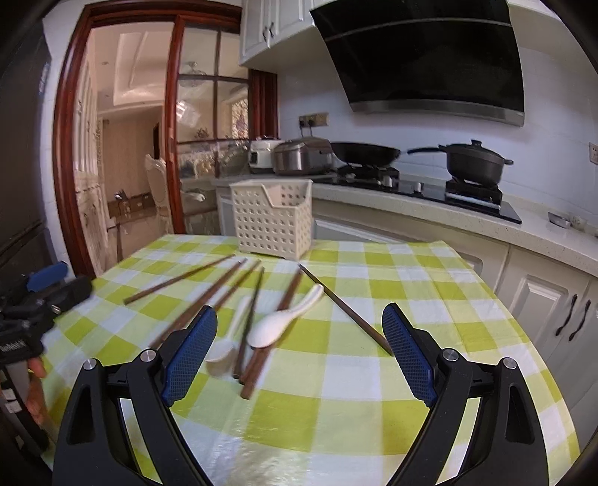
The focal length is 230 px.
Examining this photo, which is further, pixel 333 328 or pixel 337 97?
pixel 337 97

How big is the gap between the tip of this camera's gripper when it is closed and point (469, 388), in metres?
0.10

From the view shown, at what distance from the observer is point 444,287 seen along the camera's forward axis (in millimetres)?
332

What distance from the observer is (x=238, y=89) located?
1.43 meters

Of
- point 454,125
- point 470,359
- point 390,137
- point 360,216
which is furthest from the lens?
point 390,137

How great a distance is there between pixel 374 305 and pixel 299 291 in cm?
11.6

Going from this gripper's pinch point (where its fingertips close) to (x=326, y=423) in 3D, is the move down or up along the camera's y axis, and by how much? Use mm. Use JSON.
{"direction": "down", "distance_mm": 111}

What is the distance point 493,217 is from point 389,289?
38.7 centimetres

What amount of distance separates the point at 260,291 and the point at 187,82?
1.60m

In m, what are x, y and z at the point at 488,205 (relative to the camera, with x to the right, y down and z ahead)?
(0.594, -0.134, 0.540)

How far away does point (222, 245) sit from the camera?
0.53 metres

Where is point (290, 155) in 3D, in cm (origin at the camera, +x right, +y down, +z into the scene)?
(-4.8, -47.2, 111.3)

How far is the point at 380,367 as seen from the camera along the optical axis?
0.672ft

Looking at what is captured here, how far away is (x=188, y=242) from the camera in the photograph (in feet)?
1.83

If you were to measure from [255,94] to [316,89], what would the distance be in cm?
52.5

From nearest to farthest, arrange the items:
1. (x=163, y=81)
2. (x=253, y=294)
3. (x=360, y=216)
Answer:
1. (x=253, y=294)
2. (x=360, y=216)
3. (x=163, y=81)

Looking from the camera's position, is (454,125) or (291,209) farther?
(454,125)

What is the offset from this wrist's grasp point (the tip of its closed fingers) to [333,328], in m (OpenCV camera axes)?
(0.040, 0.062, 0.139)

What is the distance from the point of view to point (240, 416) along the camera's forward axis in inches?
6.15

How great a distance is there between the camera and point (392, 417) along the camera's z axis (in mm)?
148

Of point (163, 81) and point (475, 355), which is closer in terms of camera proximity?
point (475, 355)

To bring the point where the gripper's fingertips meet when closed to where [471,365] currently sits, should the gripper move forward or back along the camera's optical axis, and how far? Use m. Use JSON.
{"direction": "back", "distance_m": 0.068}

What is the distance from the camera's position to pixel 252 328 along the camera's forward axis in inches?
10.02

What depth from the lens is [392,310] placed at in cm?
10.3

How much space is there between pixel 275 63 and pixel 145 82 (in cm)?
365.4

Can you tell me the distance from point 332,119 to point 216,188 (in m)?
0.85

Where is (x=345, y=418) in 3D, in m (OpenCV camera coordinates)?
(0.038, 0.145, 0.155)
